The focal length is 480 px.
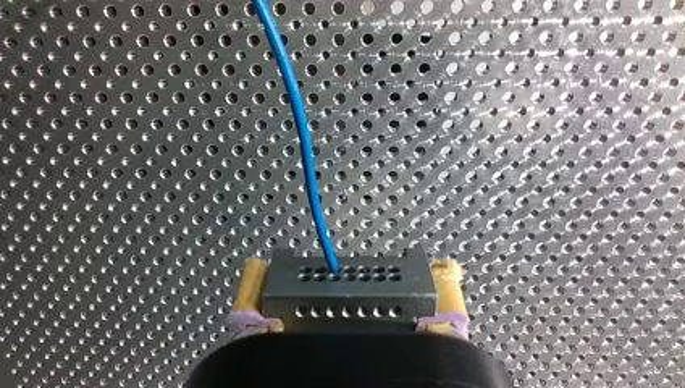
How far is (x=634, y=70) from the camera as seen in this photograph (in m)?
0.335

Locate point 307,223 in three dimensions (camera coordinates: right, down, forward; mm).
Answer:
(-30, 13, 397)

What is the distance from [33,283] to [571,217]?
464mm

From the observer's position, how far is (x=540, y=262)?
39.7cm

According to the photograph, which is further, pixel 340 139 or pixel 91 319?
pixel 91 319

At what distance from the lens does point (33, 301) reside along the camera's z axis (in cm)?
44.8

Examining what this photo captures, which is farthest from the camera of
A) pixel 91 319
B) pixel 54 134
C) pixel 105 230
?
pixel 91 319

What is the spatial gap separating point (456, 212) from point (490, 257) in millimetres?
49

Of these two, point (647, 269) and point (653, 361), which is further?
point (653, 361)

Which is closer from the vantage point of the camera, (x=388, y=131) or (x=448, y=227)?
(x=388, y=131)

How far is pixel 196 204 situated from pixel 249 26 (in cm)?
14.7

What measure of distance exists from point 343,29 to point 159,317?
0.984 feet

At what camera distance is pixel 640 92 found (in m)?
0.339

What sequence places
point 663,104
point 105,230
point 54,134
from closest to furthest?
point 663,104 → point 54,134 → point 105,230

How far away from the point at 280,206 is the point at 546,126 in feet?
0.689

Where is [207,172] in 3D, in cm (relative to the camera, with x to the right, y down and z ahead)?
(-10.8, -2.8, 38.5)

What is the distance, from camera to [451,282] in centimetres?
12.1

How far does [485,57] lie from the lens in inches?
13.25

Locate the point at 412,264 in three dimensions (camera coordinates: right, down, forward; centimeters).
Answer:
(1.7, 1.4, 12.0)

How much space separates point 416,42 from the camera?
336mm

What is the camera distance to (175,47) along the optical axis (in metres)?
0.349

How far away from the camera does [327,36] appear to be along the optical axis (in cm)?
33.8

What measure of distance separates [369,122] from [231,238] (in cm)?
15.0
